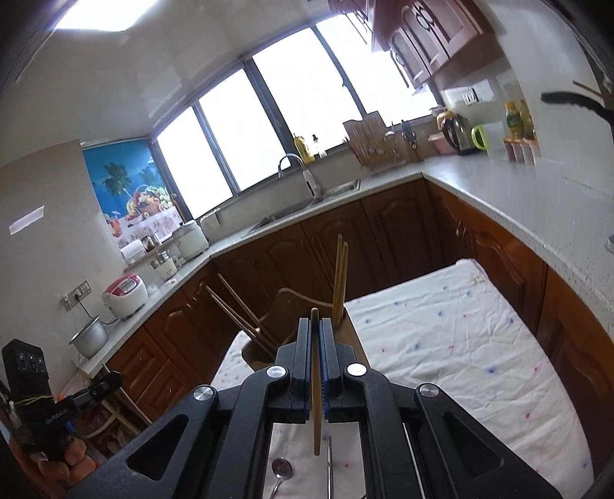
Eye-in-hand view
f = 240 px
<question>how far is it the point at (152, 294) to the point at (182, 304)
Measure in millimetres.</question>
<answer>271</answer>
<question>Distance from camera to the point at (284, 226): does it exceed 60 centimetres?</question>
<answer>Yes</answer>
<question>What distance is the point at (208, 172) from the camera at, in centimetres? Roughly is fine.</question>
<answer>202</answer>
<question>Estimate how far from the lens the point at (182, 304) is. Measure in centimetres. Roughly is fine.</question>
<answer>123</answer>
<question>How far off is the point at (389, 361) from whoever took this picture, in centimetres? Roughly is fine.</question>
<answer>34</answer>
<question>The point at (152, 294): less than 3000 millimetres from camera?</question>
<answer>Yes</answer>
